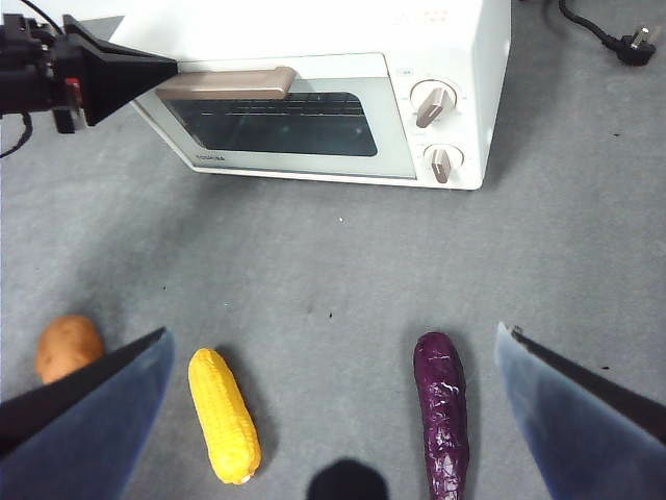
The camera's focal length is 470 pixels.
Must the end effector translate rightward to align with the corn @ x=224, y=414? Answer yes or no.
No
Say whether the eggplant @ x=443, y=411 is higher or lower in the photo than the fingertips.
Lower
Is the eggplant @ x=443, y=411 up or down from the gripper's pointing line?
Down
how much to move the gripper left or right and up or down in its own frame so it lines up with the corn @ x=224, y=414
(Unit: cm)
10.3 centimeters left and 21.5 centimeters down
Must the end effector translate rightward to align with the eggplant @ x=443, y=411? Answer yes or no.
Yes
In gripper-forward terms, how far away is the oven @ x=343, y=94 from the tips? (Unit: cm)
31.2 centimeters
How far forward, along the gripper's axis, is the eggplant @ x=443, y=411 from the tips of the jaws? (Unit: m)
0.183 meters
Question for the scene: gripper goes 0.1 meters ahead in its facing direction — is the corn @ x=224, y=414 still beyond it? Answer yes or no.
Yes
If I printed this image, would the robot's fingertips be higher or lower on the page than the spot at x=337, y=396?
Higher
